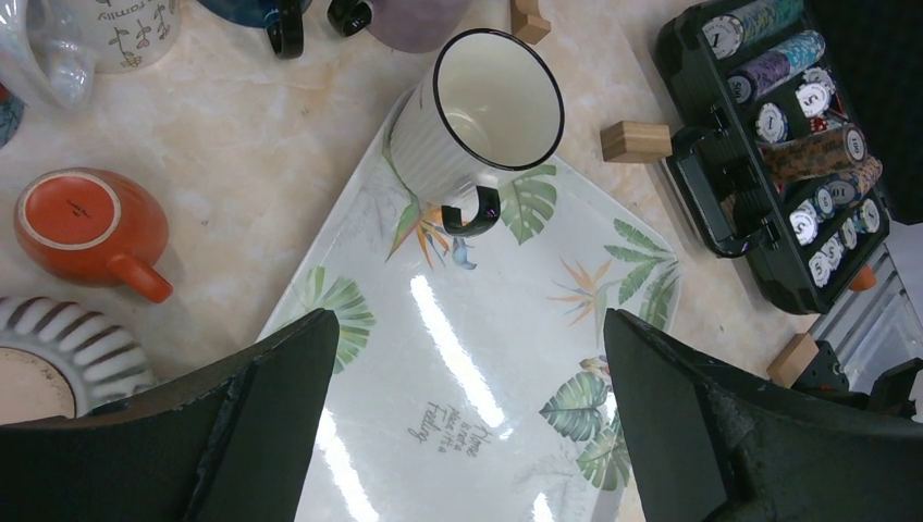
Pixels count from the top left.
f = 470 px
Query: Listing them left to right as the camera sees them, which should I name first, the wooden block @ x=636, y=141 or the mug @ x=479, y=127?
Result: the mug
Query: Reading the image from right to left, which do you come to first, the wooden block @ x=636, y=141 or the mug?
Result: the wooden block
